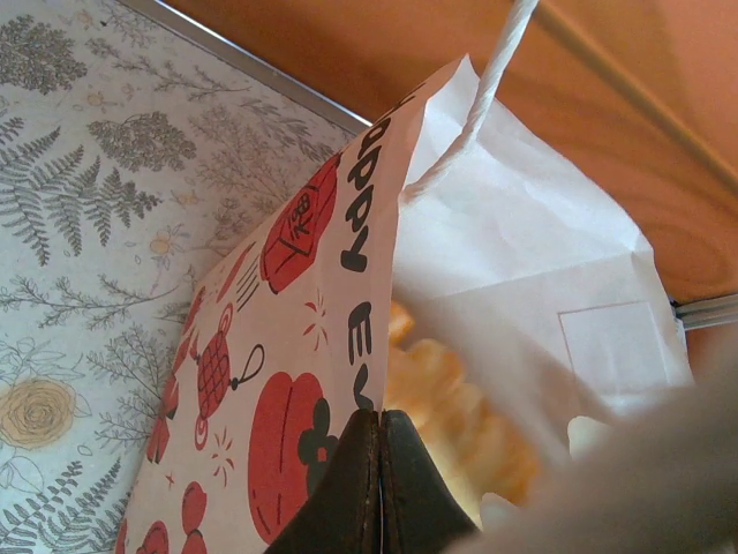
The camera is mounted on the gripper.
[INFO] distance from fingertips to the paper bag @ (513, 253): 150 mm
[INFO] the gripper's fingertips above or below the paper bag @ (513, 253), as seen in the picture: below
